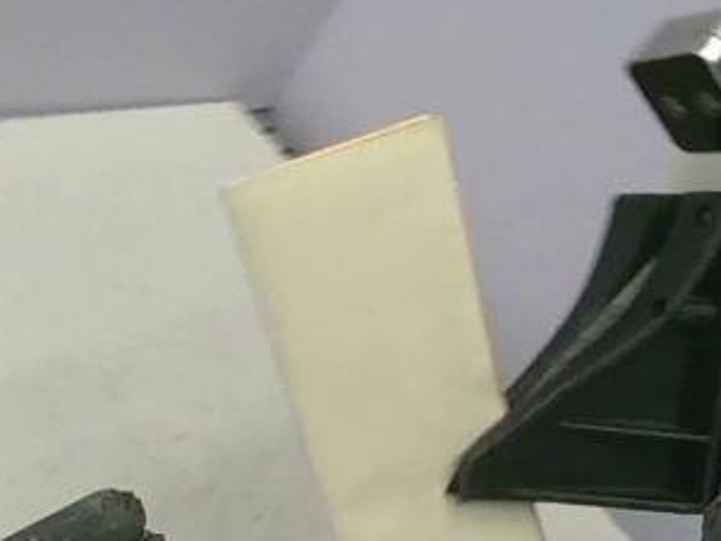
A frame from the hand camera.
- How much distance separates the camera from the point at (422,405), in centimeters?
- Approximately 29.5 centimeters.
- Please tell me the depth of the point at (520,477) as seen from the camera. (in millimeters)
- Approximately 301 millimeters.
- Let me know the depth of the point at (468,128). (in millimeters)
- Approximately 950 millimeters.
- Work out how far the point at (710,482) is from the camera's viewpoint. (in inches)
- Approximately 12.2 inches.
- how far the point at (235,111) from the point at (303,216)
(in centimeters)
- Approximately 75.2 centimeters.
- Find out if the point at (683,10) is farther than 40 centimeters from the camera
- Yep.
